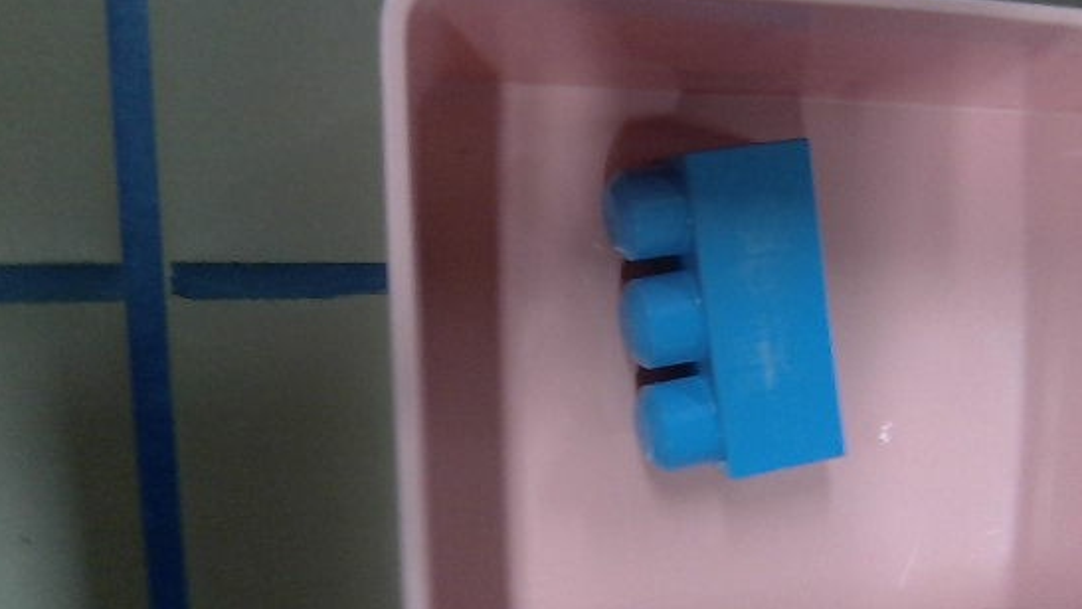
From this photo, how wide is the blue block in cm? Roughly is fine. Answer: 6 cm.
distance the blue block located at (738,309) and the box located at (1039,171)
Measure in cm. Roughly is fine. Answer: 14 cm.
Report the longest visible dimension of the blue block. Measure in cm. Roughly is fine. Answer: 9 cm.
